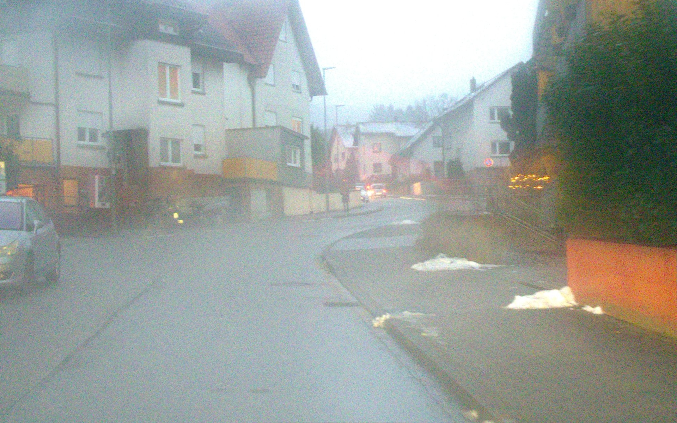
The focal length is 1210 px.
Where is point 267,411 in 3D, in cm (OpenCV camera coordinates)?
(-48, 141, 838)

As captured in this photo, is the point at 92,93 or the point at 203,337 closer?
the point at 203,337

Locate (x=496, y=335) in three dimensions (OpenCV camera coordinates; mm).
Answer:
(1539, 1228, 11603)

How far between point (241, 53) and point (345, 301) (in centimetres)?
3930

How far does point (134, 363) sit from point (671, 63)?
5467mm

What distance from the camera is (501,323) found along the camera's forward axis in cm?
1269

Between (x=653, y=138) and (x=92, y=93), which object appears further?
(x=92, y=93)

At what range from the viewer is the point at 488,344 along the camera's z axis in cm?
1136

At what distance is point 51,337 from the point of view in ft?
42.0

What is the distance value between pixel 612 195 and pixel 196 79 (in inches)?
1544

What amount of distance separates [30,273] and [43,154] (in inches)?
1137

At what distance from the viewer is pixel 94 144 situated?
4779cm

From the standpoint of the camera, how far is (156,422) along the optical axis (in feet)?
26.8

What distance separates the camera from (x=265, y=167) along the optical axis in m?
56.0

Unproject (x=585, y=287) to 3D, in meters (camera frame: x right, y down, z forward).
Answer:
(2.82, 0.91, 13.66)

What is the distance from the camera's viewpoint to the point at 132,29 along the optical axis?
160 ft

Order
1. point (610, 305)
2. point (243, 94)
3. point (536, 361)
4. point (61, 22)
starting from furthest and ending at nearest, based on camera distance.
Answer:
point (243, 94)
point (61, 22)
point (610, 305)
point (536, 361)

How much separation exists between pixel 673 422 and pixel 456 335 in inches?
194

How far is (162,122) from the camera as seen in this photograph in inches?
1934

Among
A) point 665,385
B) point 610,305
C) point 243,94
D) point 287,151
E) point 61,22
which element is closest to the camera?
point 665,385

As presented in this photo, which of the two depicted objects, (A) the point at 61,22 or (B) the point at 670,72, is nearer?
(B) the point at 670,72

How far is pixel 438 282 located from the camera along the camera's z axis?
1908 cm

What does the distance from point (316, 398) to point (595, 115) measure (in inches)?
205
